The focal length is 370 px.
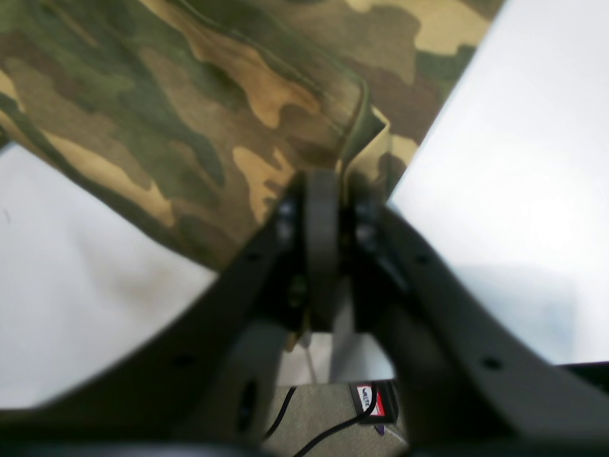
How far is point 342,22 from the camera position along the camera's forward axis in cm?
11.4

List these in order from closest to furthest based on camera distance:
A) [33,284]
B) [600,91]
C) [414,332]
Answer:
1. [414,332]
2. [600,91]
3. [33,284]

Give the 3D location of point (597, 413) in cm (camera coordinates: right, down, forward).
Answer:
(3.9, 2.5, 4.5)

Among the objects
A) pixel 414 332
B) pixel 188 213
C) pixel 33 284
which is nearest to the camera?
pixel 414 332

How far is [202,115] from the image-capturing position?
13.6 cm

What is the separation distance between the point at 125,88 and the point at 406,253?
0.123 meters

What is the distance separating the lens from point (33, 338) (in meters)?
0.202

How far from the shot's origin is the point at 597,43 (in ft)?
0.331

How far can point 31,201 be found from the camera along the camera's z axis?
0.612 feet

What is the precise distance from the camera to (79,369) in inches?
7.63

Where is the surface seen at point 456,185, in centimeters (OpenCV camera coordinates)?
(5.1, -1.4, 11.9)

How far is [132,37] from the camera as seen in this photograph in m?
0.140

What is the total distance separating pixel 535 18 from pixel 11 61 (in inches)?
7.46

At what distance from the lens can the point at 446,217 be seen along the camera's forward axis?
0.401ft

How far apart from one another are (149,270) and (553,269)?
0.159 metres

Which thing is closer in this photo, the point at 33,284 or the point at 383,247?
the point at 383,247

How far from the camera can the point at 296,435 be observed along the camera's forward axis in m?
0.979

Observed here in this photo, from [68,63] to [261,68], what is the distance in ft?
0.261

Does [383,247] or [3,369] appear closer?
[383,247]

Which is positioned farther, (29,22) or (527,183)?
(29,22)

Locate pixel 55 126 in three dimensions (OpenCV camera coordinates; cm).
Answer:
(-9.7, -4.0, 15.1)

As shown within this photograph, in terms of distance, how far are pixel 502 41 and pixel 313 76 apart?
60 millimetres

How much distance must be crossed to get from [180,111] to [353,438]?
985 millimetres
